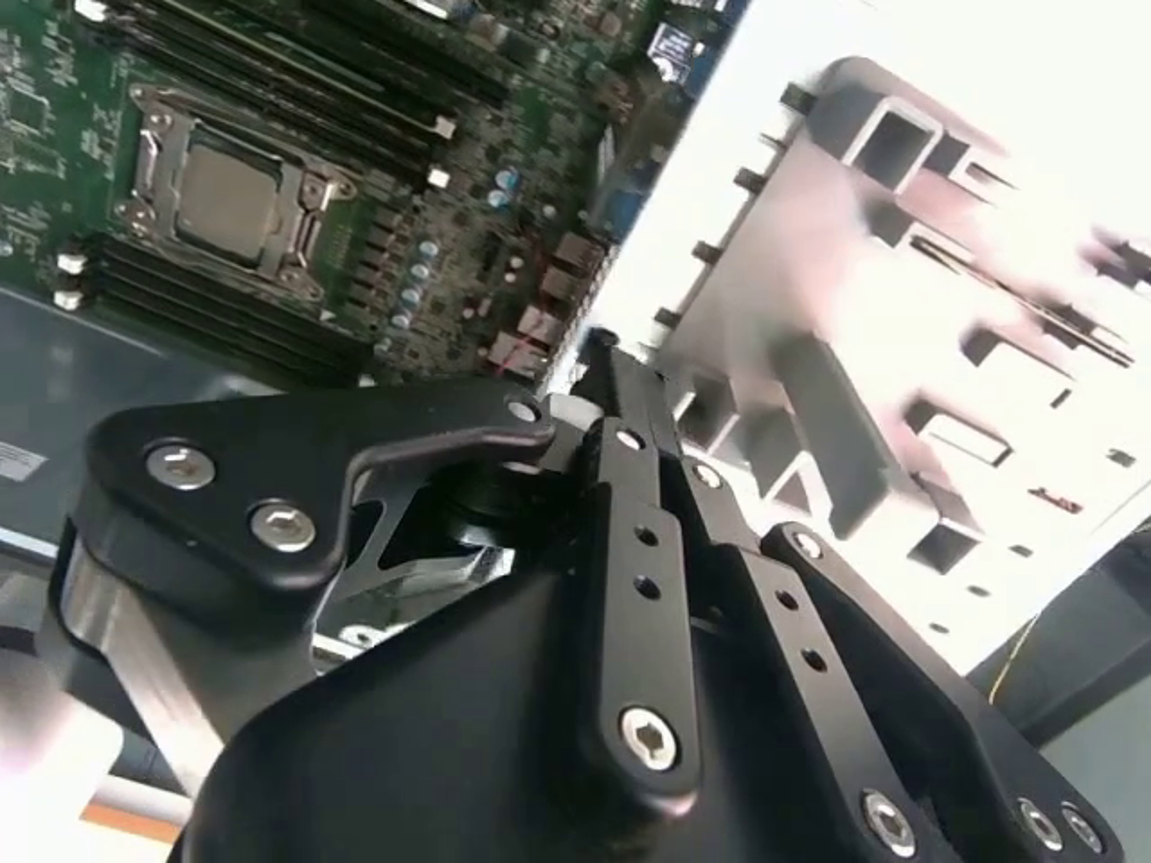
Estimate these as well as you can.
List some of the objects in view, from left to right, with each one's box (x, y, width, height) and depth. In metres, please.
- green motherboard: [0, 0, 660, 387]; 0.323 m
- black RAM slot: [85, 237, 285, 150]; 0.353 m
- black RAM slot: [120, 31, 306, 158]; 0.314 m
- black RAM slot: [122, 4, 315, 152]; 0.311 m
- black RAM slot: [221, 0, 232, 128]; 0.304 m
- black RAM slot: [306, 0, 203, 108]; 0.291 m
- gray plastic block: [665, 365, 76, 90]; 0.376 m
- gray plastic block: [745, 408, 86, 110]; 0.380 m
- gray plastic block: [775, 336, 164, 220]; 0.256 m
- gray plastic block: [807, 85, 137, 109]; 0.303 m
- gray plastic block: [869, 203, 104, 59]; 0.331 m
- gray plastic block: [912, 475, 72, 99]; 0.403 m
- gray plastic block: [924, 135, 90, 68]; 0.311 m

